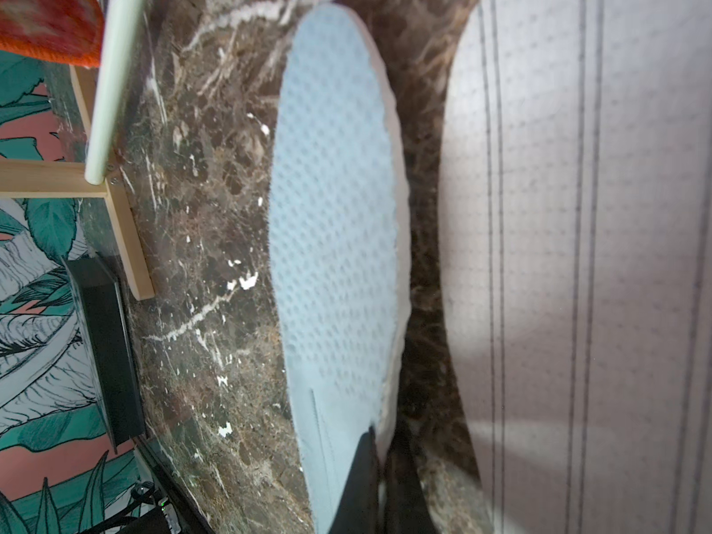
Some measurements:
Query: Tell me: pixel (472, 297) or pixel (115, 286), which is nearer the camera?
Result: The nearer one is pixel (472, 297).
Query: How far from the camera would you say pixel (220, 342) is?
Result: Looks like 207 mm.
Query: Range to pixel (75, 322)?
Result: Approximately 572 mm.
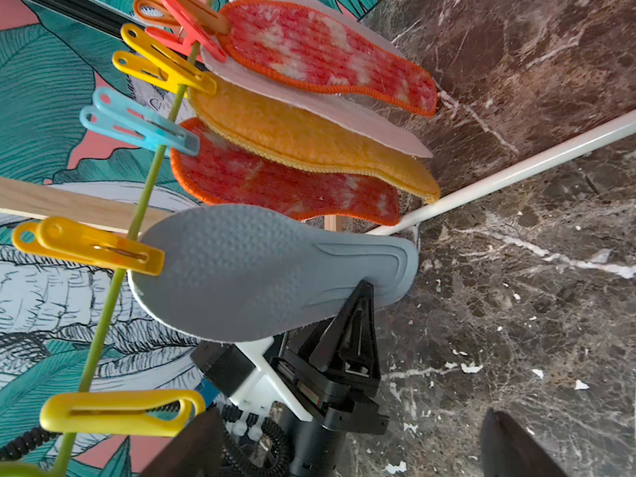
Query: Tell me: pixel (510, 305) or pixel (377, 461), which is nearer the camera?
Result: The nearer one is pixel (510, 305).
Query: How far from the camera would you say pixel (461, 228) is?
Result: Looks like 330 mm.
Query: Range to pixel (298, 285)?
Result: Approximately 255 mm.
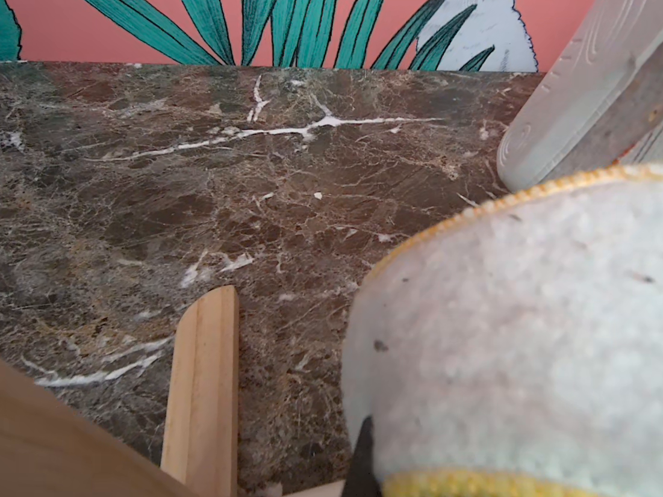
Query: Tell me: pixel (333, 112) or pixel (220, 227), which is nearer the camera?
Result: The nearer one is pixel (220, 227).
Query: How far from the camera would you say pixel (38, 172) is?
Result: Looks like 339 mm.
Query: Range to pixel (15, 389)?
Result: Approximately 88 mm.
